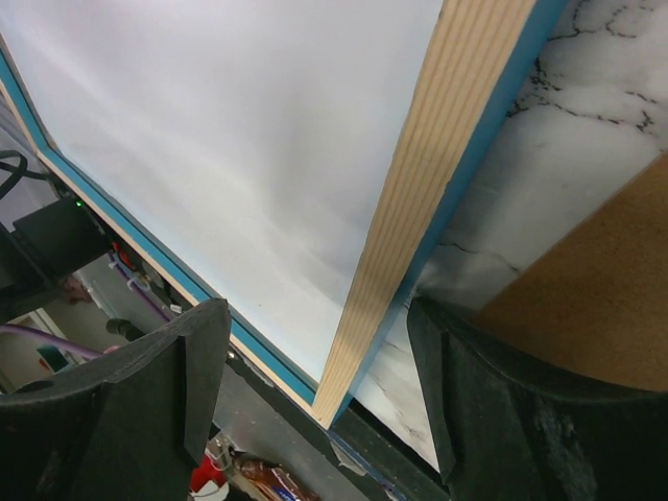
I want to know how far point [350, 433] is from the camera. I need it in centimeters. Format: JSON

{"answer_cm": 29.0}

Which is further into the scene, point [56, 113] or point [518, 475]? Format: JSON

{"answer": "point [56, 113]"}

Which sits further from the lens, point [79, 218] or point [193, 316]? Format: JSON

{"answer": "point [79, 218]"}

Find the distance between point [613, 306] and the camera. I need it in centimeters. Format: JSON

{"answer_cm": 9.7}

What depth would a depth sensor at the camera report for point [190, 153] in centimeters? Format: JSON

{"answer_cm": 19.6}

